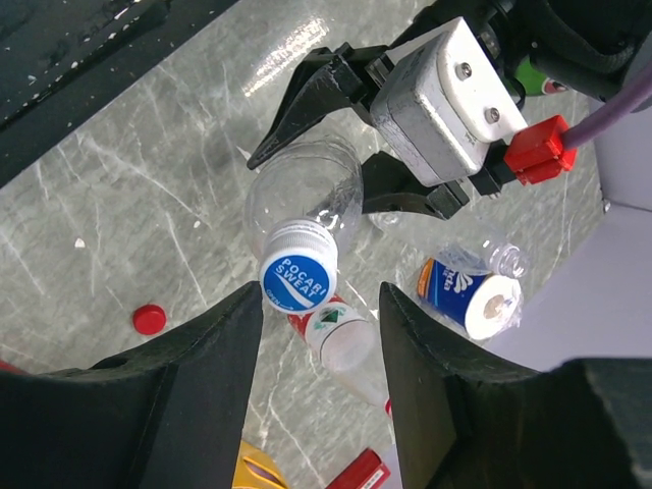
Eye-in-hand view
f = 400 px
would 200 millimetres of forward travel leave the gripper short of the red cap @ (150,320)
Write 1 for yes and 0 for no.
0
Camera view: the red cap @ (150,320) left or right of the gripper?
Left.
